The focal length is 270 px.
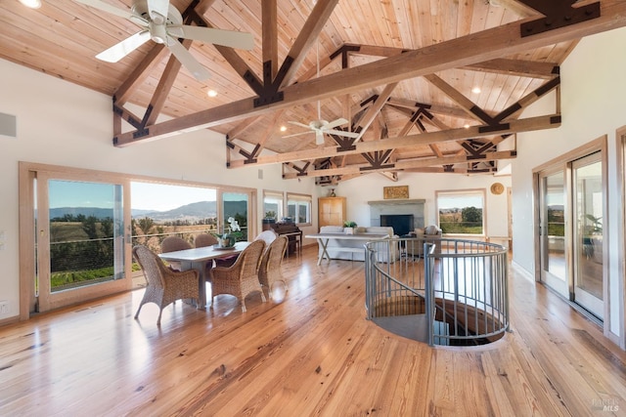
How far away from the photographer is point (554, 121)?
3654 millimetres

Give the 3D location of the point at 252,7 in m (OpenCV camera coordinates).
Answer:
(-0.78, -2.60, 3.47)

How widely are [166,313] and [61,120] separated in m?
3.12

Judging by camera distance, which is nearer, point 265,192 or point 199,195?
point 199,195

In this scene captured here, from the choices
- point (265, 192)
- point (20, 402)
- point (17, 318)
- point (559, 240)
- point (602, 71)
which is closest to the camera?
point (20, 402)

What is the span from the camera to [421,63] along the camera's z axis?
7.47 feet

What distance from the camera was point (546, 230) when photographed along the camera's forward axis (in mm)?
4434

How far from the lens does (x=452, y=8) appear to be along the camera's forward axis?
2.93m

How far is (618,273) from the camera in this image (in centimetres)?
250

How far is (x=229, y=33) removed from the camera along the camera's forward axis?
212 cm

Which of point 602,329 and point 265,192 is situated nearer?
point 602,329

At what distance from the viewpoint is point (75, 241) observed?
4.05 m

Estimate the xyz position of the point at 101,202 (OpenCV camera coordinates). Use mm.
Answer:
(-3398, -94, 4320)

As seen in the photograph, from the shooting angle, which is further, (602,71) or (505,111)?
(505,111)

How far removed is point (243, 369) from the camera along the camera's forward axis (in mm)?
2236

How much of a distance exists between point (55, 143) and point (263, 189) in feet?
15.6

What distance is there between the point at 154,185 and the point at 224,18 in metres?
3.30

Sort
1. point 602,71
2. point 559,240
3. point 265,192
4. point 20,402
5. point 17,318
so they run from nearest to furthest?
point 20,402 < point 602,71 < point 17,318 < point 559,240 < point 265,192

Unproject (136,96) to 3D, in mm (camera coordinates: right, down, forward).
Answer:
(-2997, -1909, 4570)

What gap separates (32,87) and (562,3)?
5.62 m

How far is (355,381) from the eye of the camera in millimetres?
2055

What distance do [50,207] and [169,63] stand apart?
2605 mm

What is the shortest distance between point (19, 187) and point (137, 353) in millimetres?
2774
